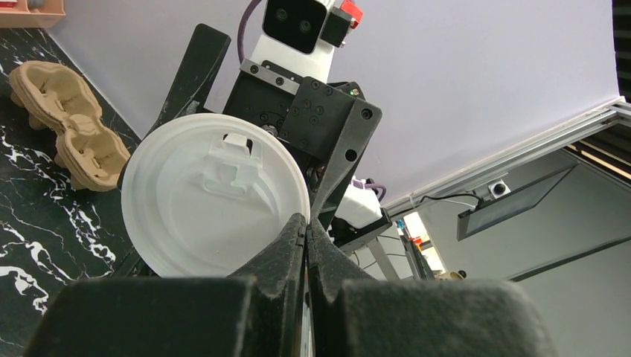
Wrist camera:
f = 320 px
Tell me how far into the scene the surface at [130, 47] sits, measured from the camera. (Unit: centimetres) Approximately 65.2 cm.
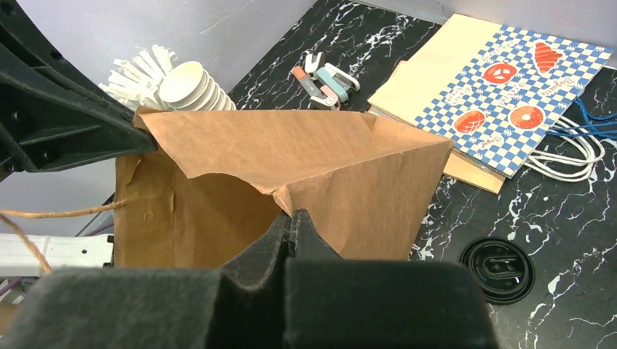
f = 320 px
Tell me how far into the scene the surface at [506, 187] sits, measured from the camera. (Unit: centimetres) Approximately 48.1 cm.
